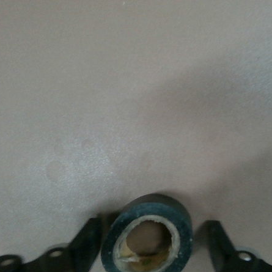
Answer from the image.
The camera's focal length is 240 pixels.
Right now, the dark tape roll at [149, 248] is 1.8 centimetres from the gripper tips.
